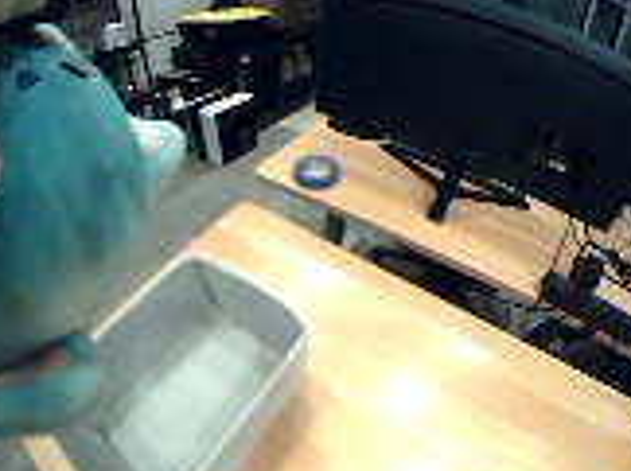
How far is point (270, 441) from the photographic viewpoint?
0.393 m

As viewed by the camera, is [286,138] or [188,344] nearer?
[188,344]

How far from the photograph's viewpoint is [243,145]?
7.687 ft

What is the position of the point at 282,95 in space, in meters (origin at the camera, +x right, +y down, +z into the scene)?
(-0.333, -1.417, 2.771)

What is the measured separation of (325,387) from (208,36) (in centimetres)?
270.8

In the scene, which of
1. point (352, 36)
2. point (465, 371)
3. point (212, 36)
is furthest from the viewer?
point (212, 36)

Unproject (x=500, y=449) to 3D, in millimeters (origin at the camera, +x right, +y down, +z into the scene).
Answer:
(318, 366, 372)

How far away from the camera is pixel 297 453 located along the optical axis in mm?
382

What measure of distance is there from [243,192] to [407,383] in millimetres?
1813

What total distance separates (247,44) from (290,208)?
1578 mm

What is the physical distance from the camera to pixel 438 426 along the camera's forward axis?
411 mm

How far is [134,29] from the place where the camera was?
1.912 meters

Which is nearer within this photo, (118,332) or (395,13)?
(118,332)

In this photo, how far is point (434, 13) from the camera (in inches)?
18.11

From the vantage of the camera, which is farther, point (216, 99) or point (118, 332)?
point (216, 99)

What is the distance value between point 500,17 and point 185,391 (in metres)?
0.866

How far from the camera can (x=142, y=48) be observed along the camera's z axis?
1.805 m

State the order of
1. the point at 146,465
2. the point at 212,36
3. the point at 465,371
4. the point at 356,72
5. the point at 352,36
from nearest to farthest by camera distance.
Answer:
the point at 146,465 < the point at 465,371 < the point at 352,36 < the point at 356,72 < the point at 212,36

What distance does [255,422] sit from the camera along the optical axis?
0.326m

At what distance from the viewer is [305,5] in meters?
2.392

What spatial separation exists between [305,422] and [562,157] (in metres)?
0.700

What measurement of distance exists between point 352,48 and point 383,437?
78.4 centimetres

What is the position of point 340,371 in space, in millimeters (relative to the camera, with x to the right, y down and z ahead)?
(44, 236, 480)
